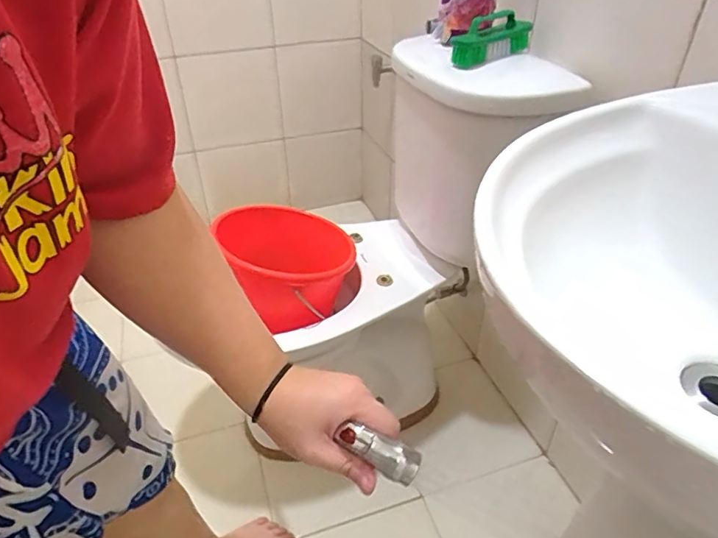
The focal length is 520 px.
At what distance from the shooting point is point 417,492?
1044mm

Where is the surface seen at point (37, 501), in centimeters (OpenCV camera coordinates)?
(-26.2, 18.9, 41.6)

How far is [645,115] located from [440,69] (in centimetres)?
45.1

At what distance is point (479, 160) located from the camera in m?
0.727

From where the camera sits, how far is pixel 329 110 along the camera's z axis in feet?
5.366

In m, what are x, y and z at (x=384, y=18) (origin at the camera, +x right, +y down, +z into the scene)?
(0.068, -0.691, 1.414)

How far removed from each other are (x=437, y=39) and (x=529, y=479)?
860 millimetres

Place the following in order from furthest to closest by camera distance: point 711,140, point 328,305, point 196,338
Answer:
point 328,305, point 711,140, point 196,338

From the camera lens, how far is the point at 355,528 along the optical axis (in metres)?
1.008

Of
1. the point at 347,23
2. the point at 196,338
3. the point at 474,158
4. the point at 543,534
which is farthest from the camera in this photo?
the point at 347,23

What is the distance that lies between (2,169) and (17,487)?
0.292 metres

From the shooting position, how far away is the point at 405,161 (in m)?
0.955

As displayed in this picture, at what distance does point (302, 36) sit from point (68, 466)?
1341 mm

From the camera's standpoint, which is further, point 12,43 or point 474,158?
point 474,158

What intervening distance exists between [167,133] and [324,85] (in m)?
1.335

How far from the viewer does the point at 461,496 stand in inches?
41.22

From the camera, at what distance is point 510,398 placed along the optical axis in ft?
3.886

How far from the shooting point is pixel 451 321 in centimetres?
142.8

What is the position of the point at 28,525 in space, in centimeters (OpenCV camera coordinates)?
(-26.4, 20.5, 40.8)

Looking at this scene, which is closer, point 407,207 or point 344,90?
point 407,207

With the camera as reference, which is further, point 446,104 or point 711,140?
point 446,104

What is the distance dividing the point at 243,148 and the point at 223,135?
0.082 m

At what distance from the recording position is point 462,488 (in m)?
1.060
